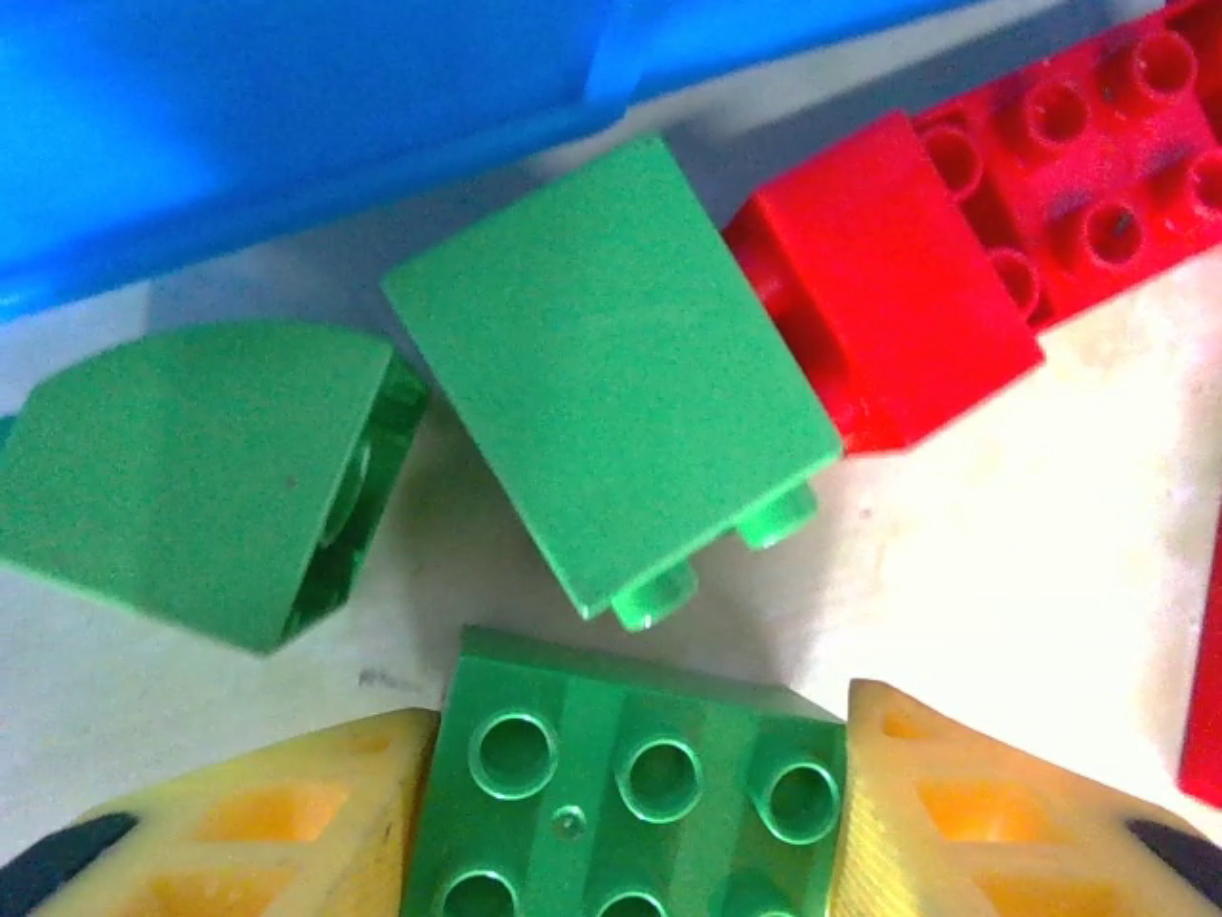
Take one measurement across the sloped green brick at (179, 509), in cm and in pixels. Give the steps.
Actual span: about 2.8 cm
Opposite edges: (143, 615), (246, 321)
Apparent span = sqrt((246 - 143)^2 + (615 - 321)^2) = 312 px
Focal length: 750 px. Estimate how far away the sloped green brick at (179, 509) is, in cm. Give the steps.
Depth = focal length * actual span / apparent span = 750 * 2.8 / 312 = 6.7 cm
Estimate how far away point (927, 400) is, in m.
0.077
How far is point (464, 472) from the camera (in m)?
0.102
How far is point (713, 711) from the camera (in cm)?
8.0
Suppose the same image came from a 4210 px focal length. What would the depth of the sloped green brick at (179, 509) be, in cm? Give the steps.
Depth = focal length * actual span / apparent span = 4210 * 2.8 / 312 = 37.8 cm
